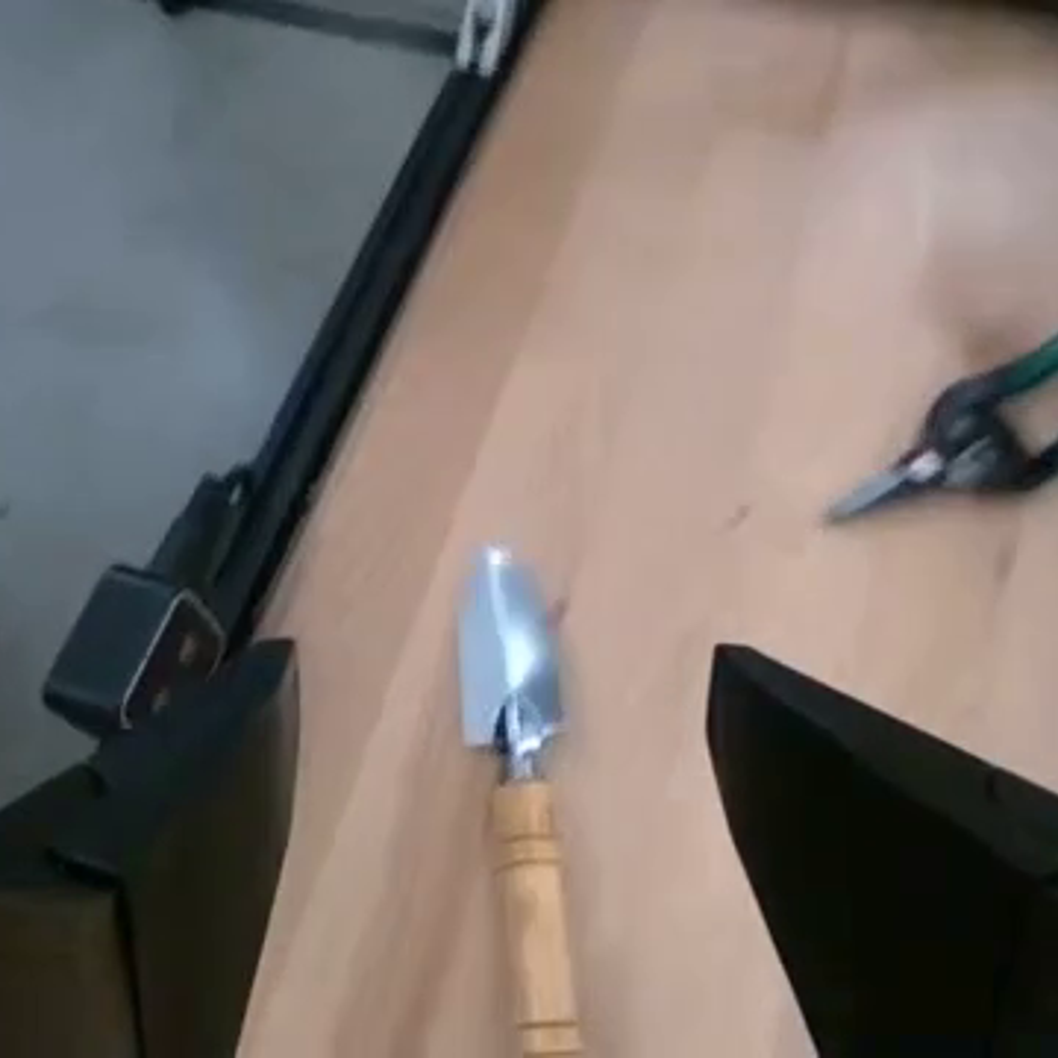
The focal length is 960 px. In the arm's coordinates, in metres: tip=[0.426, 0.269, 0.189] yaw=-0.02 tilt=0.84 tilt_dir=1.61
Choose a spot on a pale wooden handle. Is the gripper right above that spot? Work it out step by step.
Pale wooden handle: at (524, 797)
Spot straight below the gripper: (507, 887)
Gap right in the picture ≈ 0.006 m
Gap up in the picture ≈ 0.025 m
Picture right, in the arm's axes = (cos(yaw), sin(yaw)) = (cos(-0.02), sin(-0.02)) = (1.000, -0.020)
Picture up, in the arm's axes = (-sin(yaw), cos(yaw)) = (0.020, 1.000)
Move = gap right · picture right + gap up · picture up = 0.006 · (1.000, -0.020) + 0.025 · (0.020, 1.000) = (0.007, 0.025) m
New position = tip + move = (0.426, 0.269) + (0.007, 0.025) = (0.433, 0.294) m
Distance to move = √(0.007² + 0.025²) = 0.026 m
Lined up (within 0.02 m)? 0.026 ≥ 0.02, so no
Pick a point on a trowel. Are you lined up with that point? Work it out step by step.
Trowel: at (504, 636)
Spot straight below the gripper: (507, 887)
Gap right in the picture ≈ 0.002 m
Gap up in the picture ≈ 0.077 m
Picture right, in the arm's axes = (cos(yaw), sin(yaw)) = (cos(-0.02), sin(-0.02)) = (1.000, -0.020)
Picture up, in the arm's axes = (-sin(yaw), cos(yaw)) = (0.020, 1.000)
Move = gap right · picture right + gap up · picture up = 0.002 · (1.000, -0.020) + 0.077 · (0.020, 1.000) = (0.004, 0.077) m
New position = tip + move = (0.426, 0.269) + (0.004, 0.077) = (0.430, 0.346) m
Distance to move = √(0.004² + 0.077²) = 0.077 m
Lined up (within 0.02 m)? 0.077 ≥ 0.02, so no
